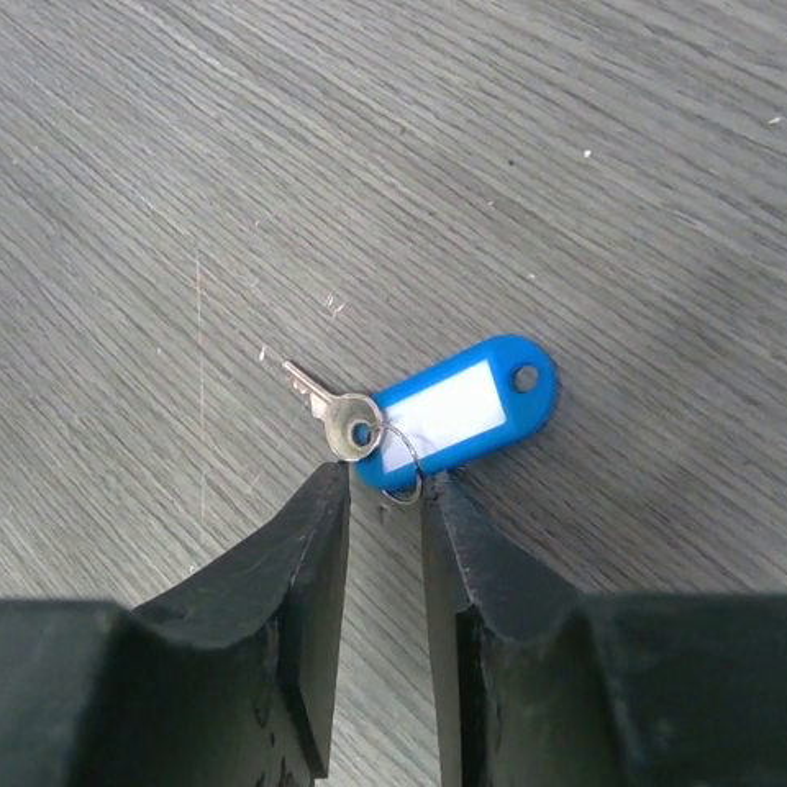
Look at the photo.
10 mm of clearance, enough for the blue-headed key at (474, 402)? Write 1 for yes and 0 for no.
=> 0
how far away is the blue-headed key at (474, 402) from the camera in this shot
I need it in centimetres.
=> ~14.2 cm
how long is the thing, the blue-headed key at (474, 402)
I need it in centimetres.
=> ~4.0 cm
